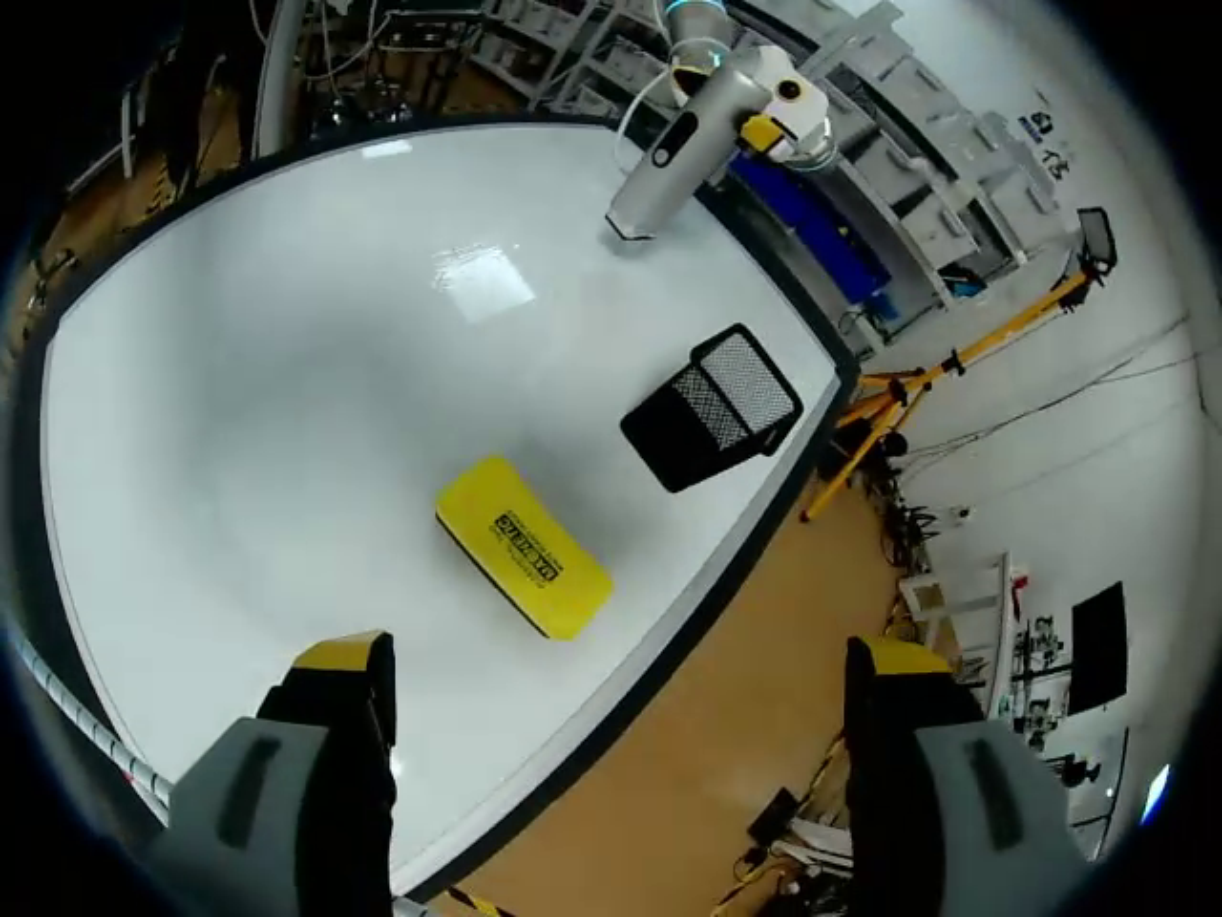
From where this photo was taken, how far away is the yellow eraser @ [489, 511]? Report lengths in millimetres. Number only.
213
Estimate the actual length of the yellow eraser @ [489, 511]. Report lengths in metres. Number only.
0.107
